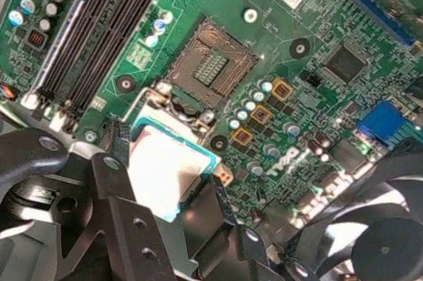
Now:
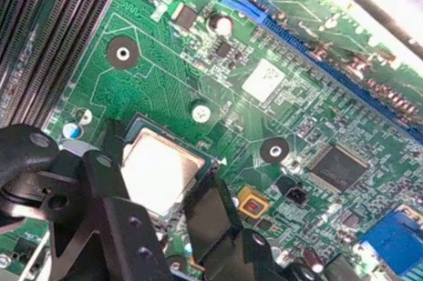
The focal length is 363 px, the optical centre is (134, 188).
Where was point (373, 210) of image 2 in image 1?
[368, 101]
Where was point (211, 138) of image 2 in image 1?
[254, 37]
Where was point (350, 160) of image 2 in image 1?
[354, 58]
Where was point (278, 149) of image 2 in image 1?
[302, 47]
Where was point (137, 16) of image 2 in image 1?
out of view
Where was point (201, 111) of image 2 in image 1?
[251, 14]
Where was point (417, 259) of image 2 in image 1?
[397, 128]
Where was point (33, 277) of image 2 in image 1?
hidden
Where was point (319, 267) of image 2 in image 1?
[326, 144]
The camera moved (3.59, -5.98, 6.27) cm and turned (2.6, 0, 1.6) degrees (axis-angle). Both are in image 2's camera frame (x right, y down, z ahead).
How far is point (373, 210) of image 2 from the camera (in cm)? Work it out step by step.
Match in image 1: (368, 101)
Lens distortion: small
Corrected for the turn = (368, 101) rotated by (-2.6, 0, -1.6) degrees = (363, 112)
Disparity in y = 112 - 210 = -98 px
Pixels from centre = 112 - 188 = -76 px
Depth = (focal length · move down - pixels from centre · move ahead) / disparity = (363 · (-5.98) - (-76) · 6.27) / (-98) = (-2170.74 - (-476.52)) / (-98) = -1694.22 / (-98) = 17.3 cm
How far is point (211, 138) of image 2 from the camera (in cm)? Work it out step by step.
Match in image 1: (254, 37)
Lens distortion: small
Corrected for the turn = (254, 37) rotated by (-2.6, 0, -1.6) degrees = (248, 53)
Disparity in y = 53 - 138 = -85 px
Pixels from centre = 53 - 188 = -135 px
Depth = (focal length · move down - pixels from centre · move ahead) / disparity = (363 · (-5.98) - (-135) · 6.27) / (-85) = (-2170.74 - (-846.45)) / (-85) = -1324.29 / (-85) = 15.6 cm
